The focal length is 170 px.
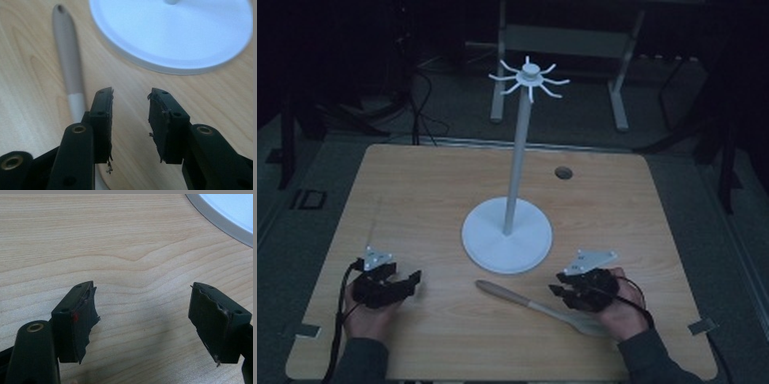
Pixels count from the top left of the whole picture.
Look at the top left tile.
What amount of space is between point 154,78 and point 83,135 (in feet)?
0.444

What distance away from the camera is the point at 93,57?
0.190 meters

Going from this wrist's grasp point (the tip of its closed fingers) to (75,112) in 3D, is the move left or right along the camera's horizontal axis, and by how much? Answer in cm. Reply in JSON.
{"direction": "left", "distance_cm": 4.8}

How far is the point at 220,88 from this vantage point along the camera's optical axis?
0.193m

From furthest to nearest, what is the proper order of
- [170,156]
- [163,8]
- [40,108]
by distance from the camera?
[163,8] → [40,108] → [170,156]

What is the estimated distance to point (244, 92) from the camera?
0.638 ft

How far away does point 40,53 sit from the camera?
0.605 feet

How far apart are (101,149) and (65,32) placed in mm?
164

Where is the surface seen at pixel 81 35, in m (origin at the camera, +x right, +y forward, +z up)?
(-0.054, 0.201, 0.071)

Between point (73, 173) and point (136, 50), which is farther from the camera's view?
point (136, 50)

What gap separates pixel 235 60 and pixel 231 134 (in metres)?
0.090

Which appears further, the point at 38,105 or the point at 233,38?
the point at 233,38

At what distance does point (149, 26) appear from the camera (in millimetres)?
204

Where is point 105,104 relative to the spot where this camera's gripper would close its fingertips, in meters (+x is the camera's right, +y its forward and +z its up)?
(-0.011, -0.029, 0.002)

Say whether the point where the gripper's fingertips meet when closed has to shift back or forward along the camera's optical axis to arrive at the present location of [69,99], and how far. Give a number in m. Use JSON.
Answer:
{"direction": "forward", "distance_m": 0.048}

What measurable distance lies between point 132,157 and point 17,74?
0.142m

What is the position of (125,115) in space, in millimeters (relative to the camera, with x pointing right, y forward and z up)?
(-1, 168, -20)

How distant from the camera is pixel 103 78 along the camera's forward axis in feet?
0.594

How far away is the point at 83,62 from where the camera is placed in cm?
18.6

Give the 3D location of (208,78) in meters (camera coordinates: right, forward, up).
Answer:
(0.090, 0.196, 0.018)

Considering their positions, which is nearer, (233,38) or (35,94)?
(35,94)

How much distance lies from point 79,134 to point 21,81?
13.9 cm

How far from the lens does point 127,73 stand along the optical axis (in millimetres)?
187

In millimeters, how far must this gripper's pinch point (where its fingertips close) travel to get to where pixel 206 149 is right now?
60

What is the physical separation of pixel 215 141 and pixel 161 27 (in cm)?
17.0

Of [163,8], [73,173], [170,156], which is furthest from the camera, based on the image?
[163,8]

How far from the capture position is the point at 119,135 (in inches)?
6.29
